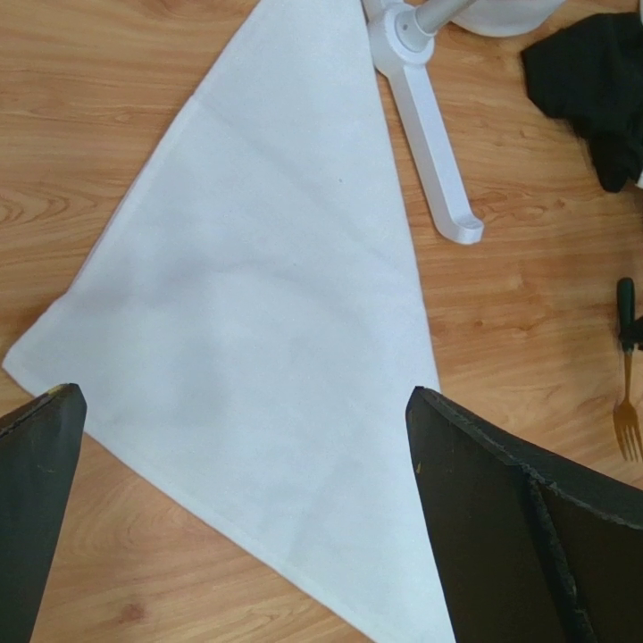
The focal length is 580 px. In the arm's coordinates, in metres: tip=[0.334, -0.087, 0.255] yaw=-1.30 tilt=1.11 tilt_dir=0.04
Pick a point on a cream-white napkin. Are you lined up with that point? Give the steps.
Cream-white napkin: pixel (233, 331)
Where the gripper would land if lowered vertically: (88, 419)
Offset right in the picture ≈ 0.099 m
Offset up in the picture ≈ 0.065 m
Picture right, in the arm's axes = (cos(yaw), sin(yaw)) = (cos(-1.30), sin(-1.30)) = (0.267, -0.964)
Picture up, in the arm's axes = (-sin(yaw), cos(yaw)) = (0.964, 0.267)
Move = offset right × picture right + offset up × picture up = 0.099 × (0.267, -0.964) + 0.065 × (0.964, 0.267) = (0.089, -0.078) m
New position = tip + move = (0.334, -0.087) + (0.089, -0.078) = (0.423, -0.165) m
Distance to move = √(0.089² + (-0.078)²) = 0.118 m
Lined up (within 0.02 m)? 0.118 ≥ 0.02, so no
